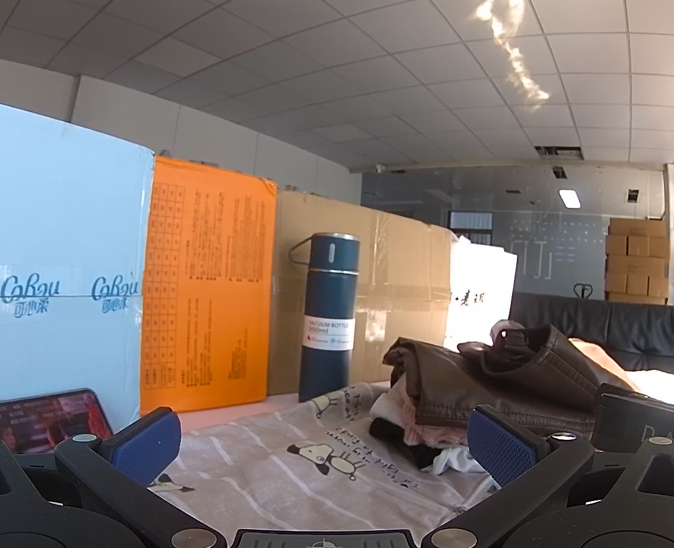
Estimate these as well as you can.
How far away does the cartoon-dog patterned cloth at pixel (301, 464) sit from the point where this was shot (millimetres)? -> 304 millimetres
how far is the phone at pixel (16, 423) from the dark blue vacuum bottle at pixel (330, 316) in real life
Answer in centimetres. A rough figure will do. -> 37 centimetres
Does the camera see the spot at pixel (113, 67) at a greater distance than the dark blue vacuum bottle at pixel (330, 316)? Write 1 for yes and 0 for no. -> 1
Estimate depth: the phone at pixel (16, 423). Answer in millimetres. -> 234 millimetres
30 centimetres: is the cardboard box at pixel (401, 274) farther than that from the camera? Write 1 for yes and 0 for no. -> 1
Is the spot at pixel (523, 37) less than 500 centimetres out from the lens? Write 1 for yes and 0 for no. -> 1
